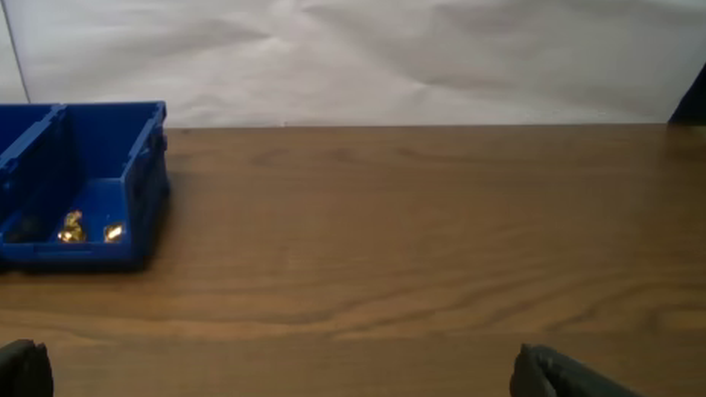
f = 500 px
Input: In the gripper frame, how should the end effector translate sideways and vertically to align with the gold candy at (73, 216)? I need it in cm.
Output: Left: 18.5 cm, down: 14.2 cm
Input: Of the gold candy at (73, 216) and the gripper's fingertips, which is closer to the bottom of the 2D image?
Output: The gripper's fingertips
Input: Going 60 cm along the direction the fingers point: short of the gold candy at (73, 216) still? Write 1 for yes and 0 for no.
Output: 0
